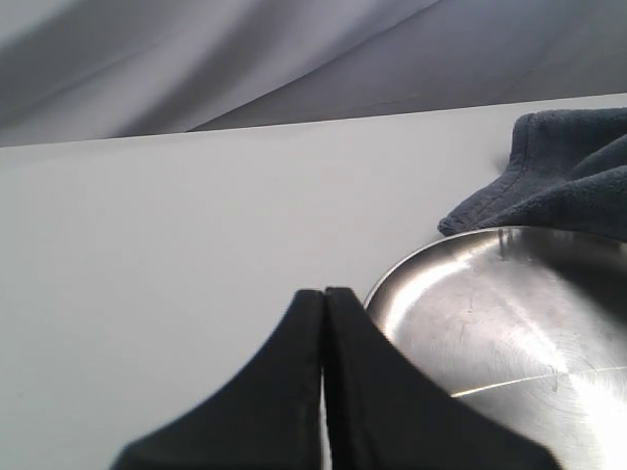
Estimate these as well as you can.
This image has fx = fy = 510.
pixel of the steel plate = [529, 338]
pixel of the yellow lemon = Can't see any yellow lemon.
